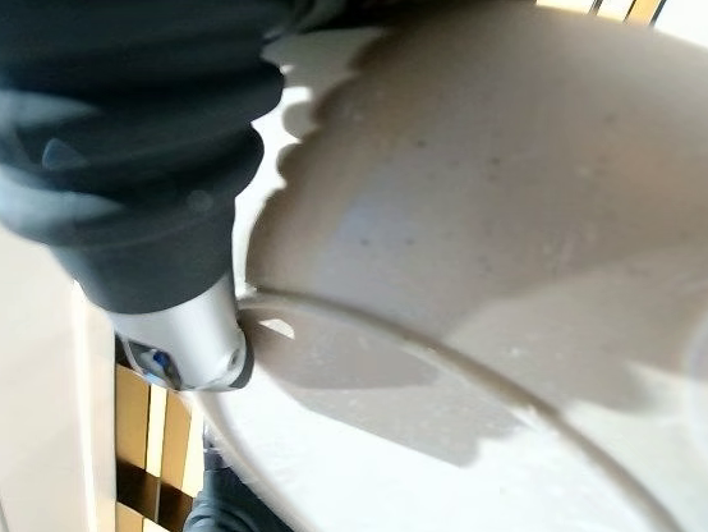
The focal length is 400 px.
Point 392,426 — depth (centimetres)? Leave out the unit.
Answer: 9.4
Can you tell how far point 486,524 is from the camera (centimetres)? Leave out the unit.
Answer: 11.0
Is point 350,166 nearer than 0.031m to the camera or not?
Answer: no
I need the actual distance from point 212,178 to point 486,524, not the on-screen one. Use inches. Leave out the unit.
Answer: 4.4
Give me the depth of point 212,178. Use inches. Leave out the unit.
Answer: 2.3
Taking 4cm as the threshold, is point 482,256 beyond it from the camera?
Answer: yes
